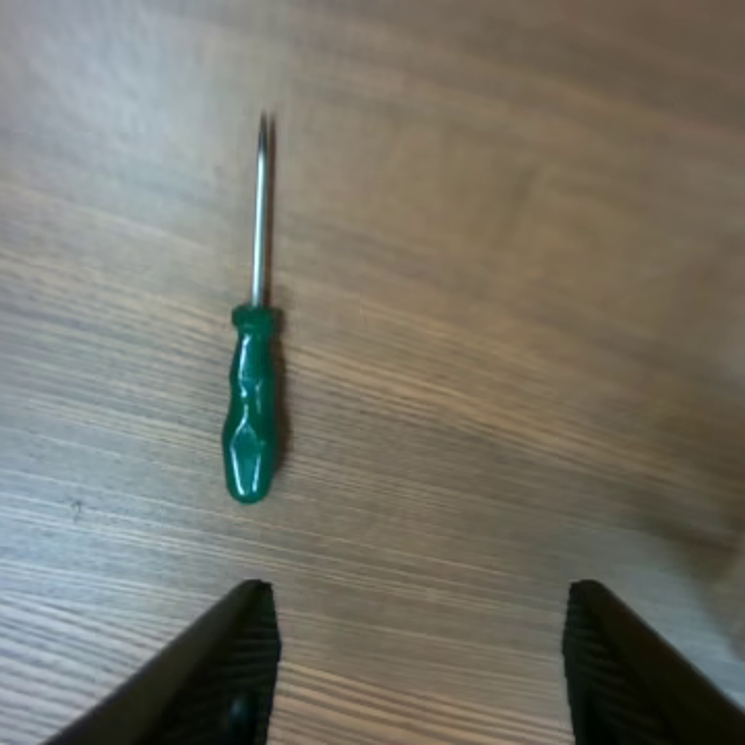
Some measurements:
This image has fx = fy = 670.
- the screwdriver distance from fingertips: 16 centimeters
